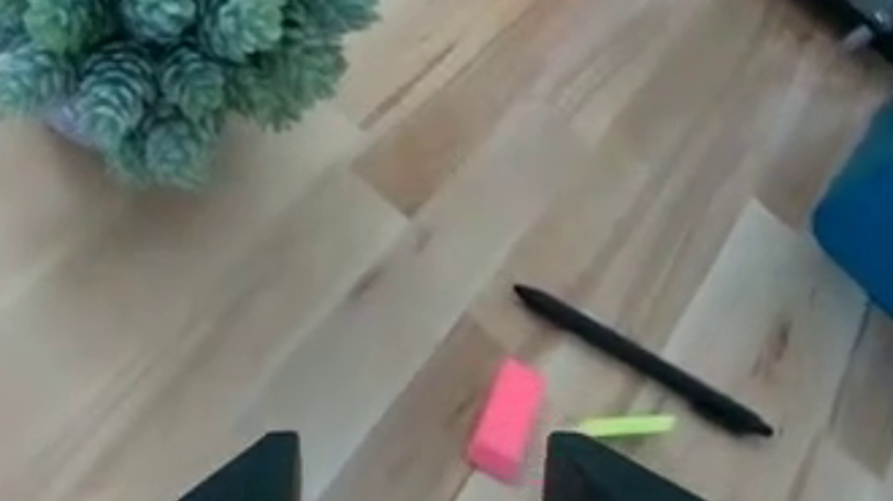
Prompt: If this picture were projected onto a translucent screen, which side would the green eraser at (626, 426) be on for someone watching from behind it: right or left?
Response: Left

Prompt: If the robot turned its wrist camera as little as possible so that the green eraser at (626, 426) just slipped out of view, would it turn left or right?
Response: Left

